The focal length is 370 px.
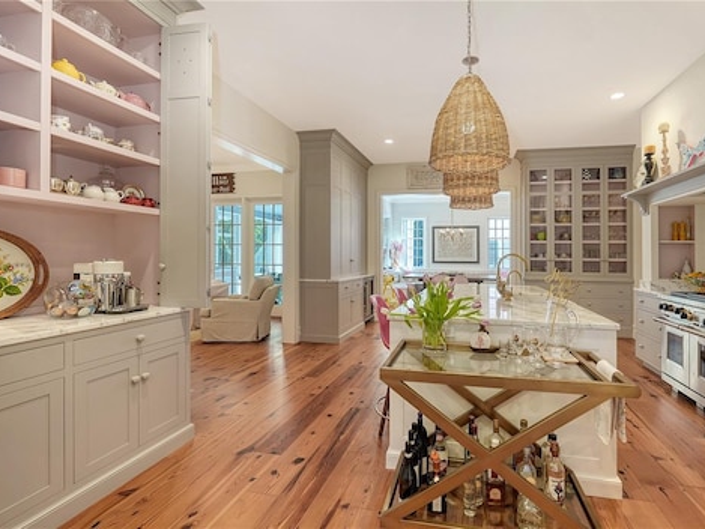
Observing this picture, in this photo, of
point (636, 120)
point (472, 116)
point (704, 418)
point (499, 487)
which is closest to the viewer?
point (499, 487)

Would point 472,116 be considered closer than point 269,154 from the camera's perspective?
Yes

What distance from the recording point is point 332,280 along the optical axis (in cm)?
529

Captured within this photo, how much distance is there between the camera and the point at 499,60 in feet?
10.2

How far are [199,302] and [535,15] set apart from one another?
3040mm

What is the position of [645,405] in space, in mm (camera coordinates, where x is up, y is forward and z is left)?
(-1151, 2754, -2404)

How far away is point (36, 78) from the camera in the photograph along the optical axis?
77.9 inches

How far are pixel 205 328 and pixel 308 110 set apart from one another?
10.6 feet

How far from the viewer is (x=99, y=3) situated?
242 cm

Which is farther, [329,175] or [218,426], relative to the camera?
[329,175]

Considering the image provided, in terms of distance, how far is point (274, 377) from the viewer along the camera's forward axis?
3824 millimetres

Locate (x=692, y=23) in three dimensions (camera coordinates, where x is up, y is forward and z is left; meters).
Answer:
(1.79, 2.45, -2.52)

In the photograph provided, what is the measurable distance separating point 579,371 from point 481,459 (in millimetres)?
573

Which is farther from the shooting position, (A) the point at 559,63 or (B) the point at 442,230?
(B) the point at 442,230

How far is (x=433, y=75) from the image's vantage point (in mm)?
3439

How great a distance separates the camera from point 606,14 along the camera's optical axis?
7.91ft

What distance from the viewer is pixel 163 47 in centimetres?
259

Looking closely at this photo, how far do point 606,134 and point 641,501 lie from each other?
472 centimetres

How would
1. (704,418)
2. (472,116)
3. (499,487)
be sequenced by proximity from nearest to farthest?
(499,487) → (472,116) → (704,418)

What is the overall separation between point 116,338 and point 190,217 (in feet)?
2.76

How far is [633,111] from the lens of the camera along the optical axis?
13.0 ft

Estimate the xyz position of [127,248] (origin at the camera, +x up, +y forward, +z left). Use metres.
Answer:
(0.10, 2.67, 1.46)

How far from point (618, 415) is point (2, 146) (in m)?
3.14
